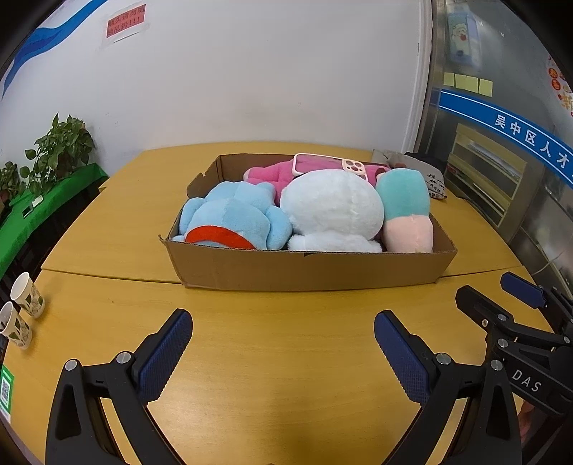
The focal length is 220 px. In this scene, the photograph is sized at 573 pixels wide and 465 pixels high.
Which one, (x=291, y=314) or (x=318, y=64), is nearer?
(x=291, y=314)

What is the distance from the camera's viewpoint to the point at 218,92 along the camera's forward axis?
2.408ft

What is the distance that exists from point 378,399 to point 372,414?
0.065 feet

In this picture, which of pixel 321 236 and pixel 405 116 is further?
pixel 405 116

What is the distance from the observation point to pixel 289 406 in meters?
0.191

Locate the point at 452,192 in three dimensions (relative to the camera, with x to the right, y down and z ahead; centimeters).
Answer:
(74.6, -23.6, 73.9)

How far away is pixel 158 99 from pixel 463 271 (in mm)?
1226

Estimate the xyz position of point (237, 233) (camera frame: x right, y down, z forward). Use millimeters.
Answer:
(-53, -15, 257)

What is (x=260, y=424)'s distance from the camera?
174 mm

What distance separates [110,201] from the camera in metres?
0.490

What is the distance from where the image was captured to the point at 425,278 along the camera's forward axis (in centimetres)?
31.9

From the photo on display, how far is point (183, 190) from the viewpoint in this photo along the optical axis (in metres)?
0.528

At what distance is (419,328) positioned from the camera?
26.6 centimetres

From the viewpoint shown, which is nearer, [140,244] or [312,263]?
[312,263]

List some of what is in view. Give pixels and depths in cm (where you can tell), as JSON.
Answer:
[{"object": "pink plush", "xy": [271, 175]}, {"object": "pink case", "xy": [329, 166]}, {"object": "shallow cardboard box", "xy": [308, 272], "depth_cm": 28.0}, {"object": "white plush", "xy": [333, 210], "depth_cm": 28.3}, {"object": "red band", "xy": [220, 236]}]

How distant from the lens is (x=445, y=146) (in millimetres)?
774

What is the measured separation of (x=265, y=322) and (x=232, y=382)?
0.090 meters

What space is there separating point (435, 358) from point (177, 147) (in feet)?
3.523
